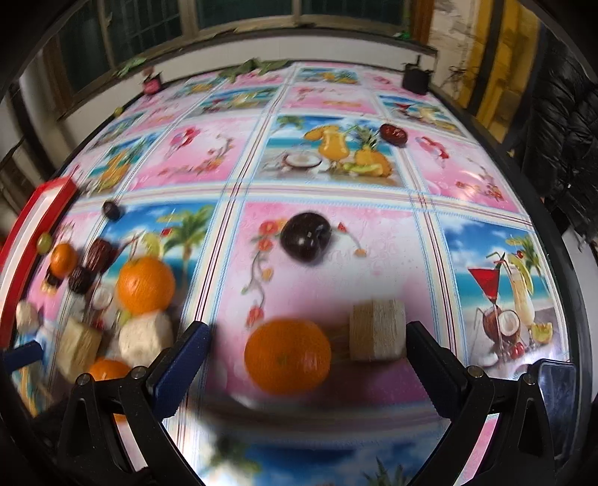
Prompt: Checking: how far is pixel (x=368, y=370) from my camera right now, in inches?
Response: 4.0 in

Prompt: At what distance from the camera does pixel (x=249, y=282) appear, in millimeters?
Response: 129 mm

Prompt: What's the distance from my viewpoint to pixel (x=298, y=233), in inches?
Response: 4.7 in

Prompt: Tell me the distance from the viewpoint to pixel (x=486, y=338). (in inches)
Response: 4.1 in

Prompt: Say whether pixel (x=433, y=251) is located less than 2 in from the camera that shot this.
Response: No

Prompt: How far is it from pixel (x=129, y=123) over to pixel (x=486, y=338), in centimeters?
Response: 60.3 cm

